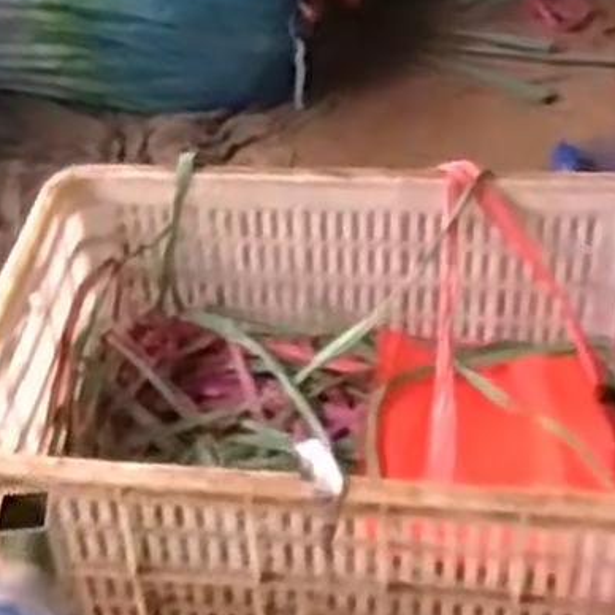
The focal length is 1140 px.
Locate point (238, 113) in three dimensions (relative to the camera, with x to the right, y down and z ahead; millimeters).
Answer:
(-93, -263, 1534)

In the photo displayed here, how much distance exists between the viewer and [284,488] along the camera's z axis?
2.323 ft

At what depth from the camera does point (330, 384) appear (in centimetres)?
98.2

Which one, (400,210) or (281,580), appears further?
(400,210)

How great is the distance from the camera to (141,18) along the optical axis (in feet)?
4.590

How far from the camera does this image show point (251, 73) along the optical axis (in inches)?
58.59

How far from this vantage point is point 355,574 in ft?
2.527

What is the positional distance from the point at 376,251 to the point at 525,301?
136 millimetres

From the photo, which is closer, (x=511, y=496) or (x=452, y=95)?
(x=511, y=496)

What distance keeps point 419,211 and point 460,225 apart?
38 millimetres

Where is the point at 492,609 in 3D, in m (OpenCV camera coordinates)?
(0.119, 0.196, 0.781)

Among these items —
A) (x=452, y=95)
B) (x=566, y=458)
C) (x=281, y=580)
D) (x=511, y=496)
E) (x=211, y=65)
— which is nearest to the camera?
(x=511, y=496)

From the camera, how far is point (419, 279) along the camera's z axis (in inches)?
38.96

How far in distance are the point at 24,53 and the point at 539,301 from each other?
828mm

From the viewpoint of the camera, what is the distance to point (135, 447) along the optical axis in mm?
936

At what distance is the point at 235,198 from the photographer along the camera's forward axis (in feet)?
3.211

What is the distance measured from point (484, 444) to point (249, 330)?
0.798 feet

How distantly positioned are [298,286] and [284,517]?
1.034 ft

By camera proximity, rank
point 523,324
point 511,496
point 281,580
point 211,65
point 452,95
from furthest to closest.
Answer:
1. point 452,95
2. point 211,65
3. point 523,324
4. point 281,580
5. point 511,496

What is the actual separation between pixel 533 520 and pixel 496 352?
33.3 centimetres

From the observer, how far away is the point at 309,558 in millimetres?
770

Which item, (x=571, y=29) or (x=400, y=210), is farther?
(x=571, y=29)

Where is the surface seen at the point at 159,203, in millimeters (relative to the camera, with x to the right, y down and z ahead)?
(-127, -89, 968)
